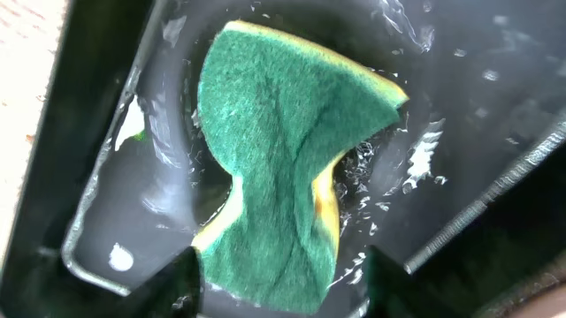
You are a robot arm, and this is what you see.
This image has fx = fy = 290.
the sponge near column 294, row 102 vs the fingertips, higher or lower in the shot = higher
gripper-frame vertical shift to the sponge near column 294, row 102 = 1.9 in up
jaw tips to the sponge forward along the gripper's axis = 0.9 in
